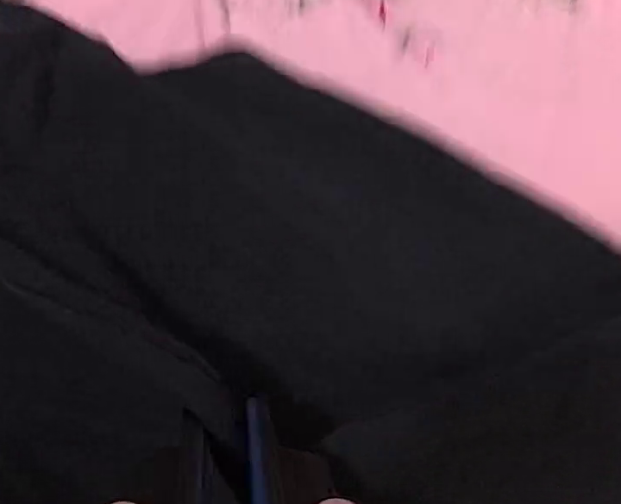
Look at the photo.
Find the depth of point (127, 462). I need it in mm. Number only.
133
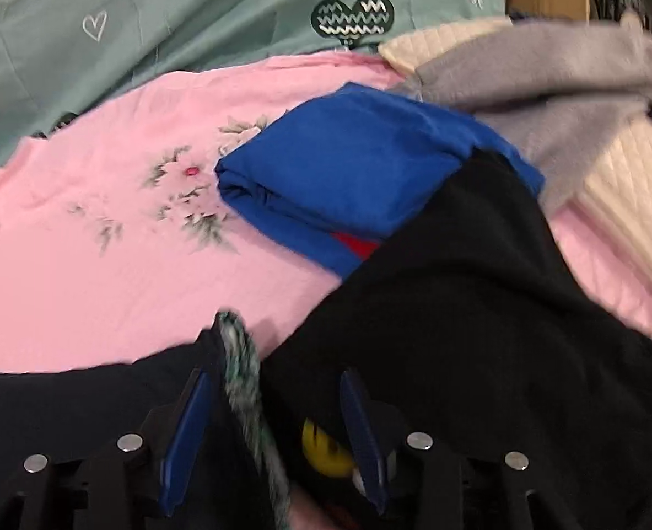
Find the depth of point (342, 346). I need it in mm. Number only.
162
